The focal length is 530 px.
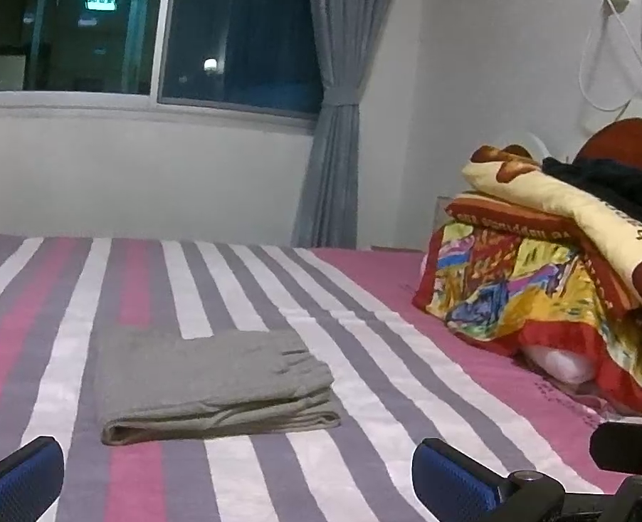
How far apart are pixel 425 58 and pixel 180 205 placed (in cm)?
137.5

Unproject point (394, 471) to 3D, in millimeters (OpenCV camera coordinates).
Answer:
(90, 239, 578)

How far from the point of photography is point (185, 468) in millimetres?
510

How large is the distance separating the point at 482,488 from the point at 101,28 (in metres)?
2.430

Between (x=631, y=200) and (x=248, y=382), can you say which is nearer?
(x=248, y=382)

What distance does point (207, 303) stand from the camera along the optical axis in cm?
104.2

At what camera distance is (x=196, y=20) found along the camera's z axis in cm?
219.0

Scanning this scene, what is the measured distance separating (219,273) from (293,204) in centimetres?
123.6

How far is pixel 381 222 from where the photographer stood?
8.721 feet

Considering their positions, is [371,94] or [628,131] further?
[371,94]

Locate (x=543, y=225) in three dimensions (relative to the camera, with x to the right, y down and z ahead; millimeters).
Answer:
(456, -80, 1021)

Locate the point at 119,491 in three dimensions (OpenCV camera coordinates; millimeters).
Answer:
(-191, 221, 452)

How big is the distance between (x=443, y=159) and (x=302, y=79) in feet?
2.454

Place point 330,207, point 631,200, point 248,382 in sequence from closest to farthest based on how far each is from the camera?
1. point 248,382
2. point 631,200
3. point 330,207

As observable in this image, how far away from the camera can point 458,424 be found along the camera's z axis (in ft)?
2.307

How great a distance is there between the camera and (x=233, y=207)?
2374mm

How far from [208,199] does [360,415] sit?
5.852 feet

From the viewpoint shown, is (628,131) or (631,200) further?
(628,131)

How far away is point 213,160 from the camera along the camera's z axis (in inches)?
90.62

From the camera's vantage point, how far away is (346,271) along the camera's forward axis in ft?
4.924

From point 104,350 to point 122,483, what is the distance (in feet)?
0.944

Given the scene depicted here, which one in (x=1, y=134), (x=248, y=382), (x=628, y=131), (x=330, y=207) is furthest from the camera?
(x=330, y=207)

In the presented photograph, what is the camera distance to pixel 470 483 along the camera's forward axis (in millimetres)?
106
